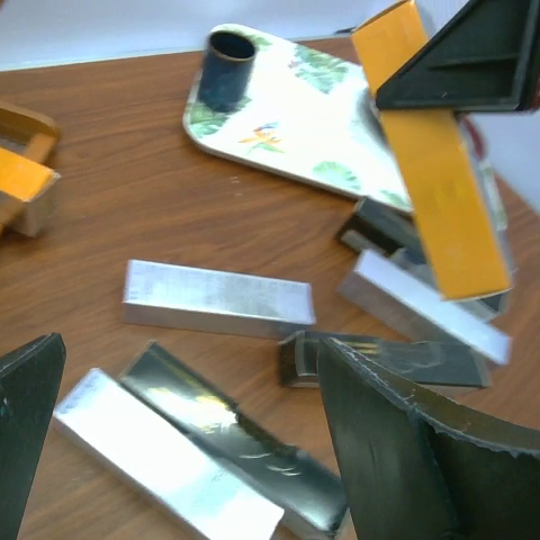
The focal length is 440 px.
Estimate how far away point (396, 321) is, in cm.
45.3
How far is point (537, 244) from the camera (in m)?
0.611
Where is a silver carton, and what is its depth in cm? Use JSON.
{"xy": [164, 295], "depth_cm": 37.2}
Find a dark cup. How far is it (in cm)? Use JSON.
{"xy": [230, 56], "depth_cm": 55.7}
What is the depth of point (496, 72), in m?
0.236
